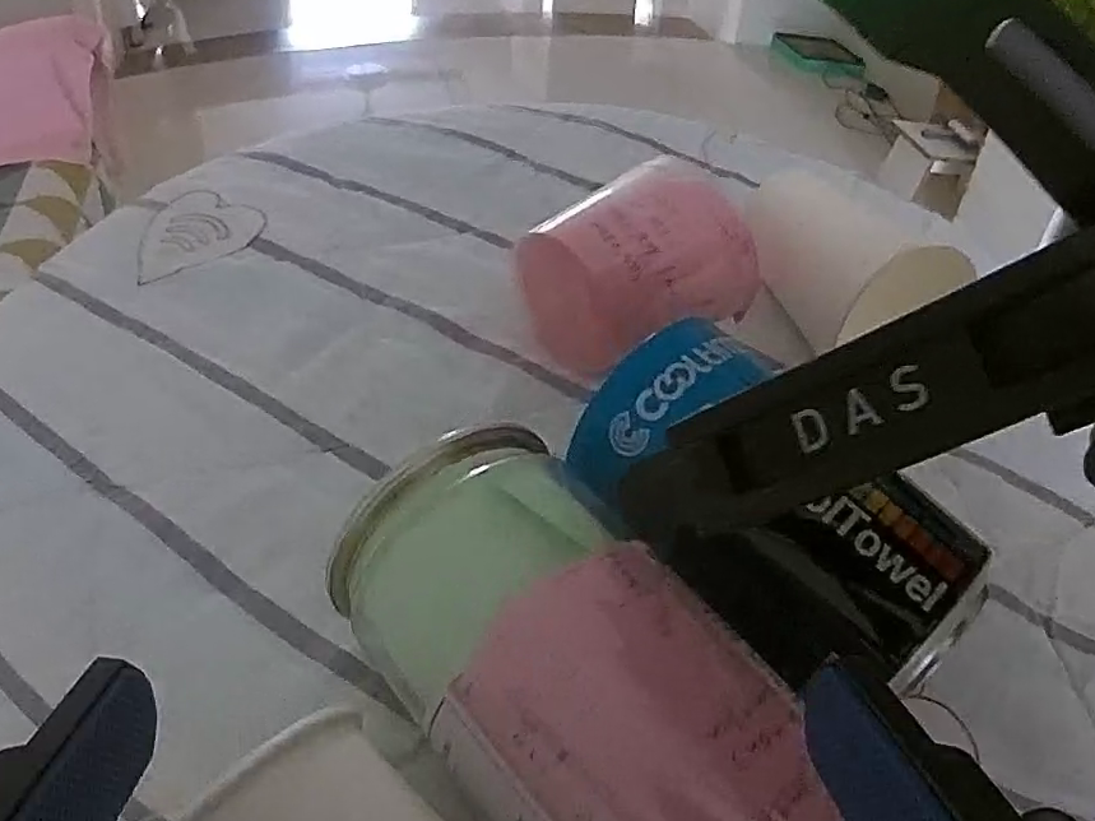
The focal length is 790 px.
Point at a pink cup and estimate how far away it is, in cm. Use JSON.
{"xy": [652, 251], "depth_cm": 25.0}
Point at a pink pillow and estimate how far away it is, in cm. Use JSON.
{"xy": [21, 89], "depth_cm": 101.1}
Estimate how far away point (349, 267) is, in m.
0.317
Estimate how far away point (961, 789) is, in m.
0.069
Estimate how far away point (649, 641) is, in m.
0.145
